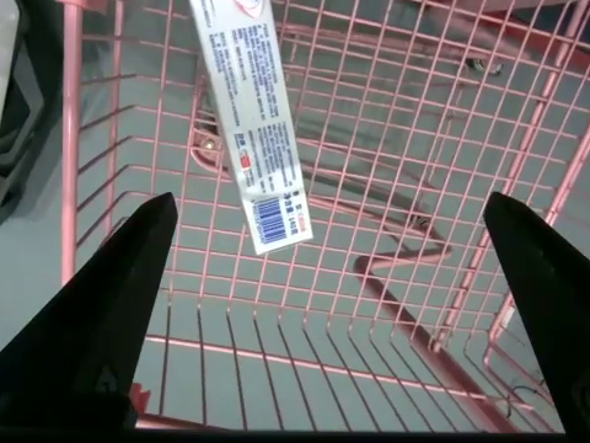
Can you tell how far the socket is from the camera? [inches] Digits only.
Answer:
not in frame
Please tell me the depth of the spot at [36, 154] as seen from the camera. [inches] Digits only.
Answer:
34.3
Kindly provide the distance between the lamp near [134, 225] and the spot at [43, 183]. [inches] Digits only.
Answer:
not visible
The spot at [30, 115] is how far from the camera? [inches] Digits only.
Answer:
26.7
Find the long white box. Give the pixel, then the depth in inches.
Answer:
[250, 123], 9.6 in
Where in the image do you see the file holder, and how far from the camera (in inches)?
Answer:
not in this picture
